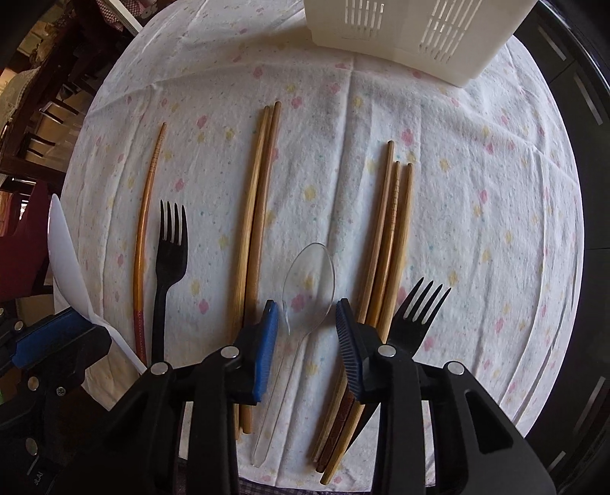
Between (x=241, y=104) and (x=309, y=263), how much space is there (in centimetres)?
12.1

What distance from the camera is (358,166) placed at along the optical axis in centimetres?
12.9

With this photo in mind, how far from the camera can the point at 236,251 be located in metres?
0.137

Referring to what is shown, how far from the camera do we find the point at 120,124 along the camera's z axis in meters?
0.153

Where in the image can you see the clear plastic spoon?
(311, 282)

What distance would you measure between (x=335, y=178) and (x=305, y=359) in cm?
10.8

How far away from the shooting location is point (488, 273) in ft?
0.395

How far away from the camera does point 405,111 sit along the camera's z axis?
12.5 centimetres

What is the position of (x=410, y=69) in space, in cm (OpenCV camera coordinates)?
(8.3, -14.2, 12.7)

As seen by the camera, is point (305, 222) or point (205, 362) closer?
point (205, 362)

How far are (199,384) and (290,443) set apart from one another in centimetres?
12.3

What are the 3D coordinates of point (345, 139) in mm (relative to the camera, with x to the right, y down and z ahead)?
(26, -68, 130)

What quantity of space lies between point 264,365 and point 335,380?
0.070 meters

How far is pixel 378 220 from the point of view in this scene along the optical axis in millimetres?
126

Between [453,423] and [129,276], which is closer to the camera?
[453,423]

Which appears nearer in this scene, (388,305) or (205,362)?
(205,362)

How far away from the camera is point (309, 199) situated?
0.435 ft

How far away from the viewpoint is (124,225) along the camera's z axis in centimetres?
14.7
